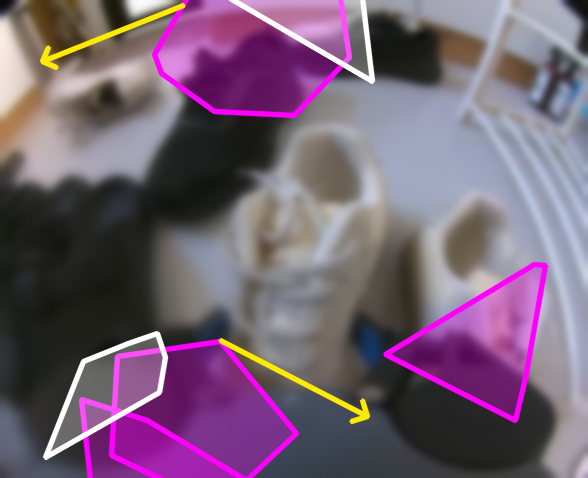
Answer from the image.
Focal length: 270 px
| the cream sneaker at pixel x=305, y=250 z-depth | 10.1 cm. |
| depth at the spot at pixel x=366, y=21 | 32.8 cm. |
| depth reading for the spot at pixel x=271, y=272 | 9.7 cm. |
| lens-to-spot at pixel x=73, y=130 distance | 41.0 cm. |
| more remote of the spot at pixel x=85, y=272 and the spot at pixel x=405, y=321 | The spot at pixel x=405, y=321. |
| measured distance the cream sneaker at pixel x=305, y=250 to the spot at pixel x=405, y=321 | 13.4 cm. |
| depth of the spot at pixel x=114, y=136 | 36.2 cm. |
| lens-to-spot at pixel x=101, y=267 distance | 15.6 cm. |
